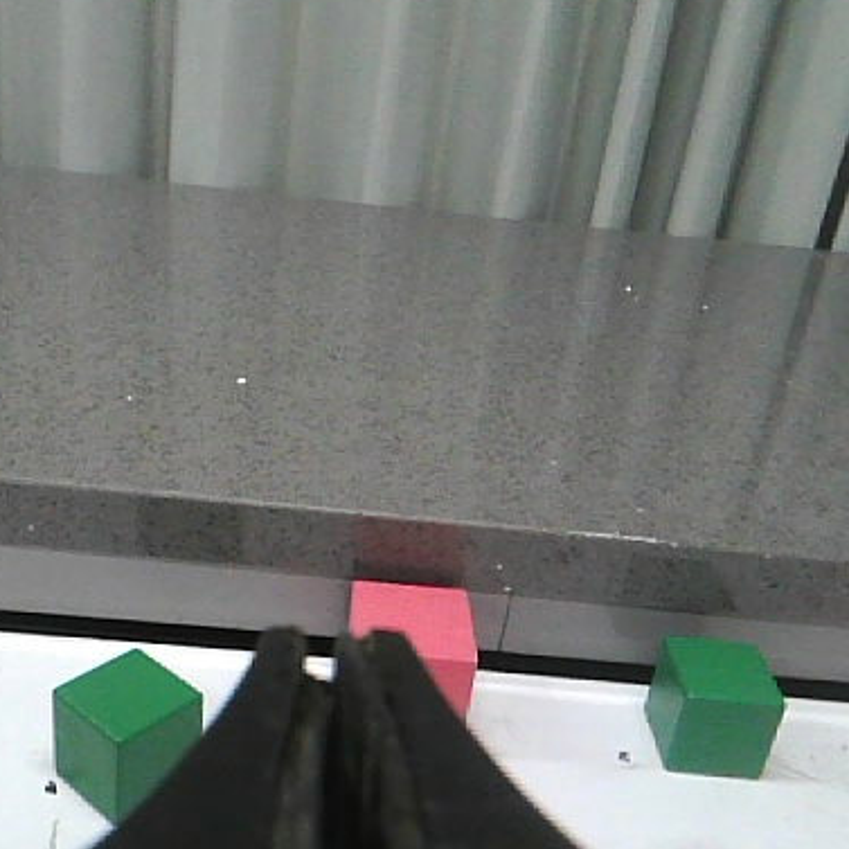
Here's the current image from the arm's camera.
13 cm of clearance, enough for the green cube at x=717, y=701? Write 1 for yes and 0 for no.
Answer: 1
